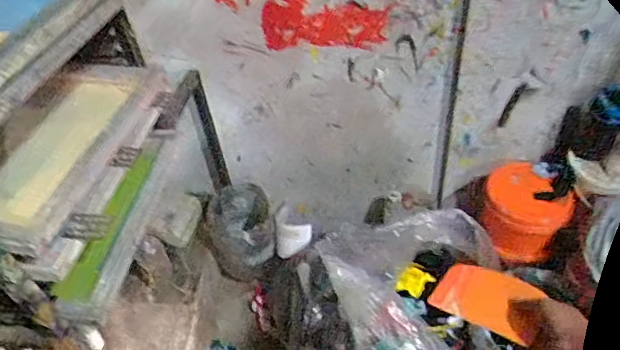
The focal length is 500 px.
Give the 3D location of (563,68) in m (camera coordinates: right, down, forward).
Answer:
(0.602, -0.253, 1.197)

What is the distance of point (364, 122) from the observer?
5.022 feet

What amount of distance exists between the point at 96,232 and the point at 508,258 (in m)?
1.034

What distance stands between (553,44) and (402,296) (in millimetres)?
706

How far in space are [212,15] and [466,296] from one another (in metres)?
1.048

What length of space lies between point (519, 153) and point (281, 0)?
778mm

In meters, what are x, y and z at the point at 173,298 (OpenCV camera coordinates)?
(-0.452, 0.407, 1.671)

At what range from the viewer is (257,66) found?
4.909 feet

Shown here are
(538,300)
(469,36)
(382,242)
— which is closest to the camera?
(538,300)

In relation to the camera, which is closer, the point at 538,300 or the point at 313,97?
the point at 538,300

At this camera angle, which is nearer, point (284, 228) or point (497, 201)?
point (497, 201)

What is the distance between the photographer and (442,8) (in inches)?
47.01

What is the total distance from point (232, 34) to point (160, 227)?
69.3cm

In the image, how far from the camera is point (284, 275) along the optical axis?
1.727 metres

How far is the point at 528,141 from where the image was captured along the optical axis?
4.532 feet

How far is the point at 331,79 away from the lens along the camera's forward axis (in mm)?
1459

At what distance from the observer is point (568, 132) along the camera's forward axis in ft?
4.152

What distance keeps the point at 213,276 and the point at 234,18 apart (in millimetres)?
869

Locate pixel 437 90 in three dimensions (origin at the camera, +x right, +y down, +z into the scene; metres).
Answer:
(0.352, -0.231, 1.386)

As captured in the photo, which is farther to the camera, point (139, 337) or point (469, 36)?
point (139, 337)

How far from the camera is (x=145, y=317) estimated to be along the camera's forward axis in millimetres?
1618

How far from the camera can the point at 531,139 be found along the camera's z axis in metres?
1.375

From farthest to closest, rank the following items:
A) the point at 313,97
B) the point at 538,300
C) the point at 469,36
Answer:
the point at 313,97, the point at 469,36, the point at 538,300
